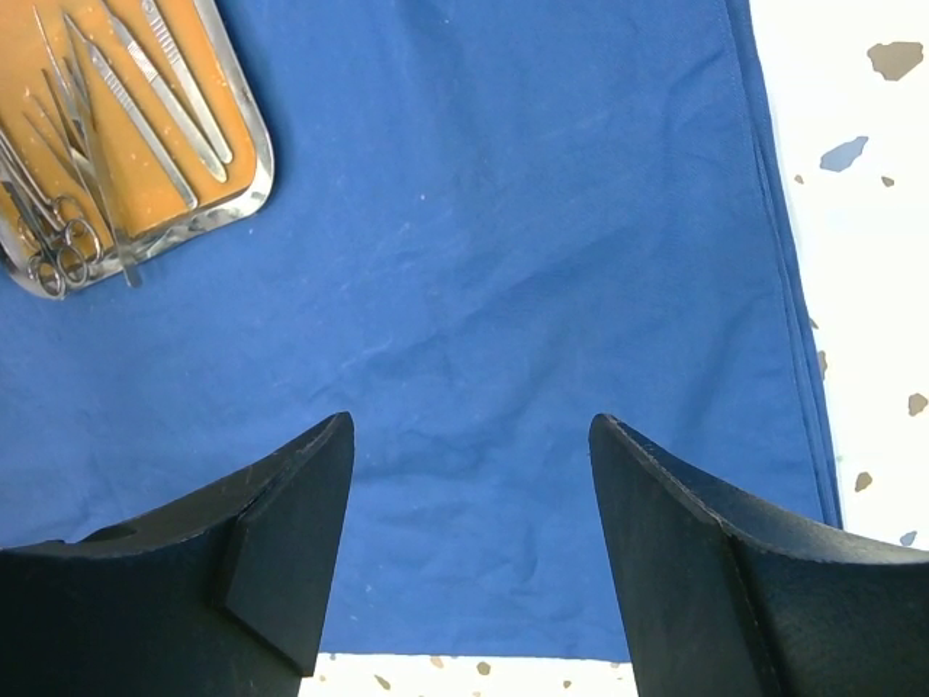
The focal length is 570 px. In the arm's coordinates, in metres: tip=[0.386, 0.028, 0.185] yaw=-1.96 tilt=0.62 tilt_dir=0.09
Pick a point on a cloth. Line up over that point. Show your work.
Cloth: pixel (520, 233)
Where the gripper would land: (573, 291)
Gap right in the picture ≈ -0.028 m
Gap up in the picture ≈ 0.029 m
Picture right, in the arm's axes = (cos(yaw), sin(yaw)) = (cos(-1.96), sin(-1.96)) = (-0.379, -0.925)
Picture up, in the arm's axes = (-sin(yaw), cos(yaw)) = (0.925, -0.379)
Move = gap right * picture right + gap up * picture up = -0.028 * (-0.379, -0.925) + 0.029 * (0.925, -0.379) = (0.037, 0.015) m
New position = tip + move = (0.386, 0.028) + (0.037, 0.015) = (0.423, 0.043) m
Length of the move = sqrt(0.037^2 + 0.015^2) = 0.040 m
Lined up before the move (within 0.02 m)? 0.040 >= 0.02, so no
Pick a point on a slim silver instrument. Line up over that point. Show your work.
Slim silver instrument: pixel (185, 79)
Where the gripper would land: (573, 291)
Gap right in the picture ≈ -0.222 m
Gap up in the picture ≈ 0.109 m
Picture right, in the arm's axes = (cos(yaw), sin(yaw)) = (cos(-1.96), sin(-1.96)) = (-0.379, -0.925)
Picture up, in the arm's axes = (-sin(yaw), cos(yaw)) = (0.925, -0.379)
Move = gap right * picture right + gap up * picture up = -0.222 * (-0.379, -0.925) + 0.109 * (0.925, -0.379) = (0.185, 0.164) m
New position = tip + move = (0.386, 0.028) + (0.185, 0.164) = (0.571, 0.192) m
Length of the move = sqrt(0.185^2 + 0.164^2) = 0.247 m
Lined up before the move (within 0.02 m)? 0.247 >= 0.02, so no
